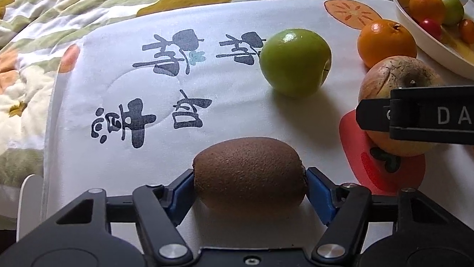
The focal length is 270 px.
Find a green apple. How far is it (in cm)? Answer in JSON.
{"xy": [294, 62], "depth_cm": 18.8}
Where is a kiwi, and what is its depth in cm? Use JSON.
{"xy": [250, 175], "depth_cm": 12.6}
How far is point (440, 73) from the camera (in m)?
0.258
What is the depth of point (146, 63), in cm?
23.5
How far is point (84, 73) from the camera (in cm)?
22.2
